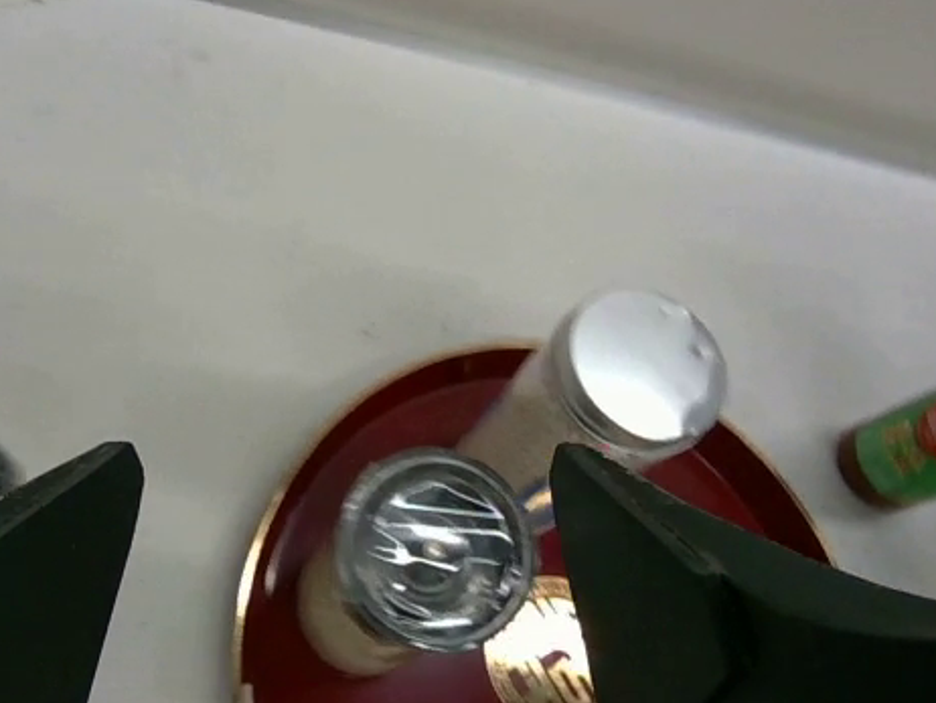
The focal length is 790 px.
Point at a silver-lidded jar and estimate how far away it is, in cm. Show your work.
Position in the image: (622, 381)
Opposite edges: (542, 351), (660, 459)
Apparent size = √((660 − 542)² + (459 − 351)²) = 160 px
True size ≈ 5.3 cm
Distance = focal length × true size ÷ apparent size = 790 × 5.3 ÷ 160 = 26.2 cm
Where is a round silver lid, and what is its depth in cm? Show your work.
Position in the image: (434, 554)
Opposite edges: (340, 513), (530, 589)
Apparent size = √((530 − 340)² + (589 − 513)²) = 205 px
True size ≈ 6.3 cm
Distance = focal length × true size ÷ apparent size = 790 × 6.3 ÷ 205 = 24.3 cm
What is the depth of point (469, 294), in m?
0.444
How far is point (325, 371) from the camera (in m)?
0.406
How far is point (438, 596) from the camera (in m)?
0.235
